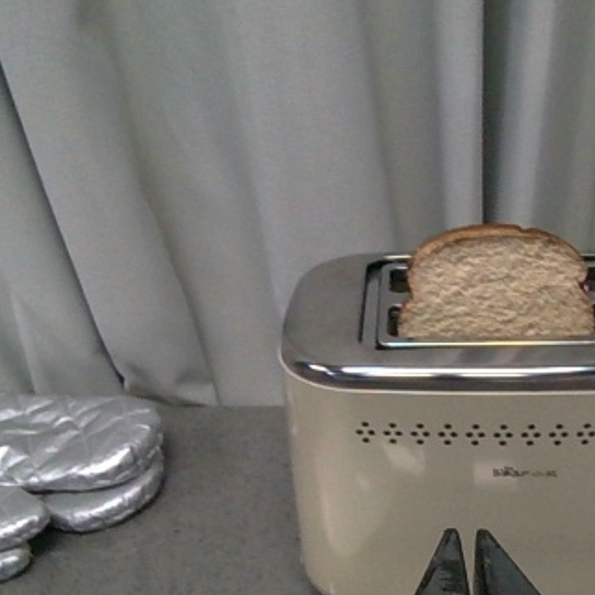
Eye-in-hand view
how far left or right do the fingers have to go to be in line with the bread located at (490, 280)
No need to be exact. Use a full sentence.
Lining my fingers up with the bread located at (490, 280) takes a sideways move of 4 cm right.

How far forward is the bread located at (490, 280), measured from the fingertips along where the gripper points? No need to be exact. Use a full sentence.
Along the gripper's pointing direction, the bread located at (490, 280) lies ahead of the fingertips by 27 cm.

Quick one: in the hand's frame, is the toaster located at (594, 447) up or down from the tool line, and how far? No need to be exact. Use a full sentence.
The up/down move of the end effector in its own frame that lines it up with the toaster located at (594, 447) is 14 cm down.

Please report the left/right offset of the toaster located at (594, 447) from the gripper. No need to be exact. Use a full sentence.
The left-right offset of the toaster located at (594, 447) with respect to the end effector is 9 cm right.

